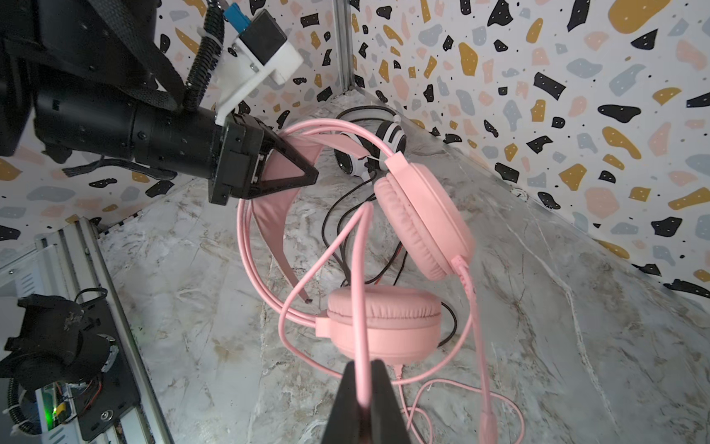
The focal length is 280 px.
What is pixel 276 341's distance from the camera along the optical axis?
46.0 centimetres

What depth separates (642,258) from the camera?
0.49 metres

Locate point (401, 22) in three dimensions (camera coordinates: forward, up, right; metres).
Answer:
(0.616, 0.423, 0.106)

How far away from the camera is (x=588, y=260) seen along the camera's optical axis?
501 mm

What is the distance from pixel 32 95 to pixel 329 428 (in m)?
0.25

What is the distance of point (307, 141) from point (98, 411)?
0.48m

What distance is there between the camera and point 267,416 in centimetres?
40.7

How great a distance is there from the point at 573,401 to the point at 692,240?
1.024 feet

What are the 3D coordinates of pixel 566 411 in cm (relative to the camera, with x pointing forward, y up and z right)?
(38.6, -24.8, 29.8)

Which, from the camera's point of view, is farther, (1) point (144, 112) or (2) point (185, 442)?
(2) point (185, 442)

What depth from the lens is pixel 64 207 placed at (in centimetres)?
58.6

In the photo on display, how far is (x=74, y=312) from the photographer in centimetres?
39.1

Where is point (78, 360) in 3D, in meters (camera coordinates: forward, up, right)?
(0.394, -0.174, -0.372)

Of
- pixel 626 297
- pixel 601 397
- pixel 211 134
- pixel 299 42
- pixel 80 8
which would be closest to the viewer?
pixel 80 8

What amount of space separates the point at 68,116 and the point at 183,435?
1.338ft

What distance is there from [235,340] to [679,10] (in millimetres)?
732

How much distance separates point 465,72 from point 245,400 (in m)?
0.68

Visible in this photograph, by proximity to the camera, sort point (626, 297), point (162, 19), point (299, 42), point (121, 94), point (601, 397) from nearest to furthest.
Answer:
point (121, 94) → point (601, 397) → point (626, 297) → point (162, 19) → point (299, 42)

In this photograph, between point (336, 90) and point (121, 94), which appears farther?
point (336, 90)

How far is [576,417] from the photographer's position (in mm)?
382

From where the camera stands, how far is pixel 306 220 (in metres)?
0.58

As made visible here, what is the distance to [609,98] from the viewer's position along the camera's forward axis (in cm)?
41.2

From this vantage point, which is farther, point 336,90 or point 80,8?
point 336,90
